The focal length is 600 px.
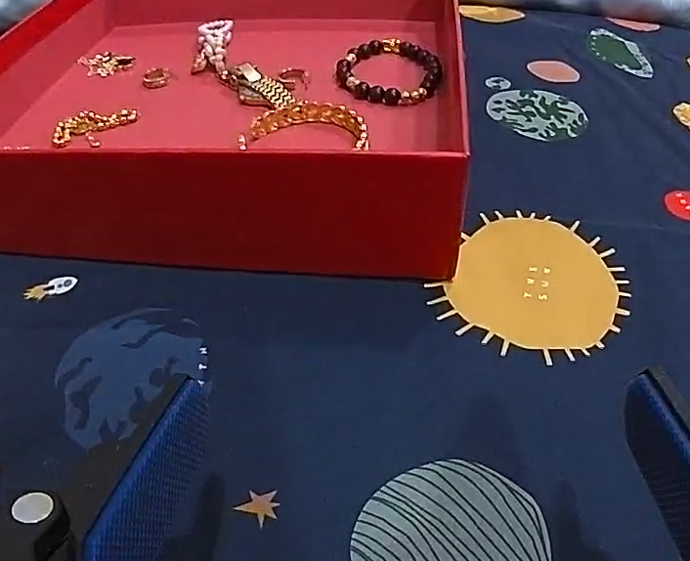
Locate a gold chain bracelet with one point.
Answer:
(312, 124)

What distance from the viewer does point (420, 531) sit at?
0.469 ft

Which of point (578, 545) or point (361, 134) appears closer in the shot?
point (578, 545)

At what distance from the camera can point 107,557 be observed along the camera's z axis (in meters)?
0.075

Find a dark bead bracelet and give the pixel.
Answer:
[391, 71]

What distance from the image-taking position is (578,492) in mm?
145

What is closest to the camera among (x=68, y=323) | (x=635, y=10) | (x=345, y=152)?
(x=345, y=152)

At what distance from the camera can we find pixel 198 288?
0.202 meters

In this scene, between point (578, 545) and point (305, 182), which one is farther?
point (305, 182)

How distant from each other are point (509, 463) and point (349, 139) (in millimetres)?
163

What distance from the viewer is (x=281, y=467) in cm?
15.8

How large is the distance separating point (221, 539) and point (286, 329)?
0.070 m

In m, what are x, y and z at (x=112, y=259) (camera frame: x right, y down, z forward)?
(-0.086, -0.006, 0.212)

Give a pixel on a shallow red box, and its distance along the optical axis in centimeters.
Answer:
(180, 208), 18.9 centimeters

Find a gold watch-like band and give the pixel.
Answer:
(272, 93)

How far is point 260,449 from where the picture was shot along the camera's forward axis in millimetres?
162

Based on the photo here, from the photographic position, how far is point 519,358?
17.8cm

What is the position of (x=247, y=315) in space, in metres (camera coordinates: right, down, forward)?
(-0.031, 0.011, 0.194)

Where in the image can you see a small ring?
(157, 75)

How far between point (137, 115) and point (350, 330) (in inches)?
6.96

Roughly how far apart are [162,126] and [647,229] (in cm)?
22.6

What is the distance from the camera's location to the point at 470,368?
17.6 cm
